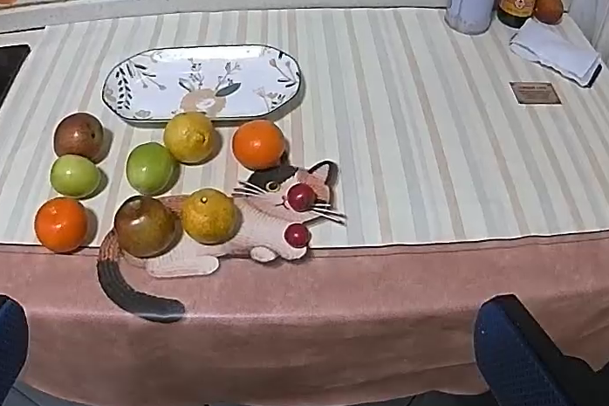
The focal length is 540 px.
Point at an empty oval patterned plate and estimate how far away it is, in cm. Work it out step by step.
Position in the image: (202, 82)
Edges: (101, 89), (304, 81)
Size in the image = sqrt((304 - 101)^2 + (89 - 81)^2) = 203 px
True size: about 28.7 cm
Depth = focal length * true size / size in the image = 540 * 28.7 / 203 = 76.3 cm
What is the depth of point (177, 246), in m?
0.586
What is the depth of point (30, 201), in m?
0.645
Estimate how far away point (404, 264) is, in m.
0.551
